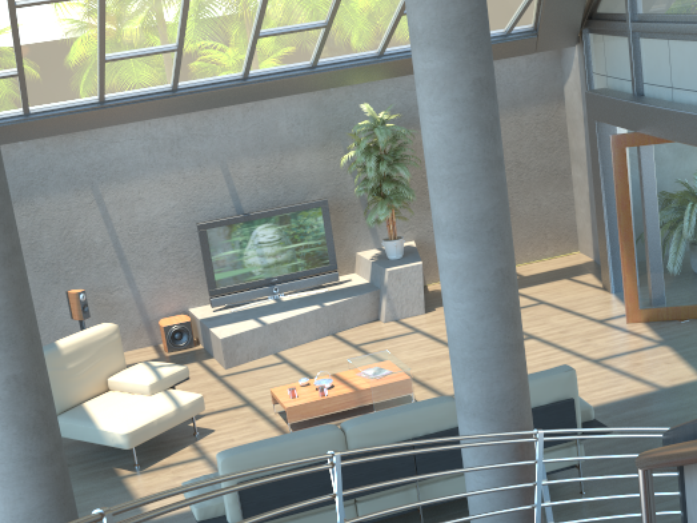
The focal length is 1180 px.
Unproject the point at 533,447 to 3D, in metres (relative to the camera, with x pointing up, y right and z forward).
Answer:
(-0.95, 0.95, 6.04)

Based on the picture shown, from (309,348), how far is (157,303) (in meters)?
2.10

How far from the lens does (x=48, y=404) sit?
528cm

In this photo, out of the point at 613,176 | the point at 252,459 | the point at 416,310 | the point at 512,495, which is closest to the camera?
the point at 512,495

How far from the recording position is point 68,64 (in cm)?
1123

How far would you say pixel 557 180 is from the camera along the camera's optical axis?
15238 mm

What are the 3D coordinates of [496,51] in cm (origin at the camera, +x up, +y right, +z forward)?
(239, 168, 1353)

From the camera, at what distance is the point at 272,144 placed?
14020mm

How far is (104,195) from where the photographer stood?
44.4 feet

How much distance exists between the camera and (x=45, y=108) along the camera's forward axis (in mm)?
11955

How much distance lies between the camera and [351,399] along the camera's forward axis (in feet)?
35.1

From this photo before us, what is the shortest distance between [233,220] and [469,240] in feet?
26.8

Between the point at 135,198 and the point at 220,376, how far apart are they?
2.53m

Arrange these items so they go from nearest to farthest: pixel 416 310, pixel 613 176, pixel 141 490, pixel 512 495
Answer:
pixel 512 495 → pixel 141 490 → pixel 613 176 → pixel 416 310

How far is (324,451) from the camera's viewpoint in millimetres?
7966

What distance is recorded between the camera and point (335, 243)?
14.5m

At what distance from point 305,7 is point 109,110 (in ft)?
7.76

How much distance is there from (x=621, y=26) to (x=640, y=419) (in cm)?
457

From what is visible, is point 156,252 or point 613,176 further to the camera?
point 156,252

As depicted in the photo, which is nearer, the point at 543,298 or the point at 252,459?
the point at 252,459

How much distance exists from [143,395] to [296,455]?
3.33 metres

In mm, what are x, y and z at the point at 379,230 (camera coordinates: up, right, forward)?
(386, 378, 14615)
